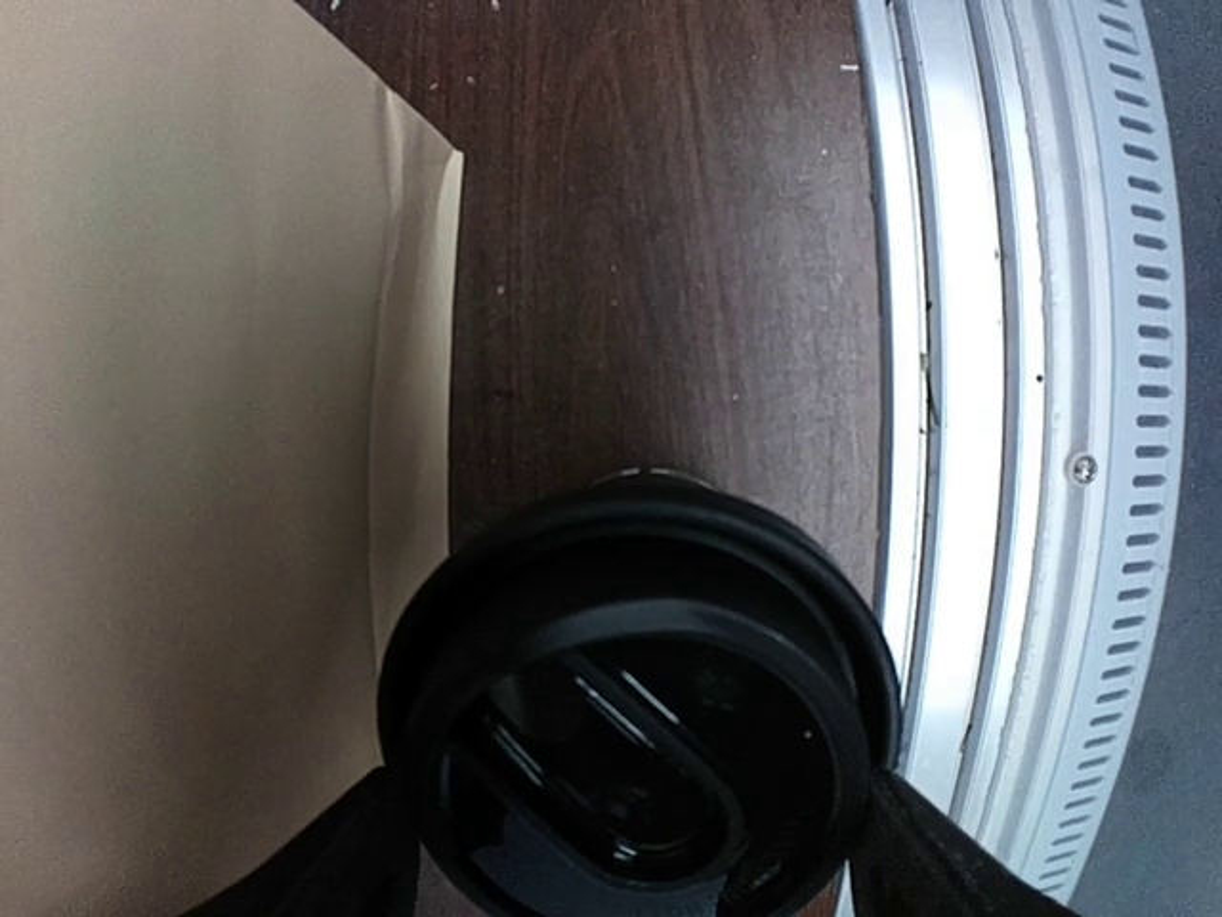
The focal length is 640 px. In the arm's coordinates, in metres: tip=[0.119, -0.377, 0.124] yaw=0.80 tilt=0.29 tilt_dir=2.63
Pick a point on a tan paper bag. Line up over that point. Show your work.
Tan paper bag: at (231, 211)
Spot straight below the gripper: (634, 811)
Offset right in the image ≈ -0.063 m
Offset up in the image ≈ 0.095 m
Image right, in the arm's axes = (cos(yaw), sin(yaw)) = (cos(0.80), sin(0.80)) = (0.697, 0.717)
Image up, in the arm's axes = (-sin(yaw), cos(yaw)) = (-0.717, 0.697)
Move = offset right · image right + offset up · image up = -0.063 · (0.697, 0.717) + 0.095 · (-0.717, 0.697) = (-0.112, 0.021) m
New position = tip + move = (0.119, -0.377) + (-0.112, 0.021) = (0.007, -0.356) m
Distance to move = √((-0.112)² + 0.021²) = 0.114 m
Lined up already (within 0.02 m)? 0.114 ≥ 0.02, so no
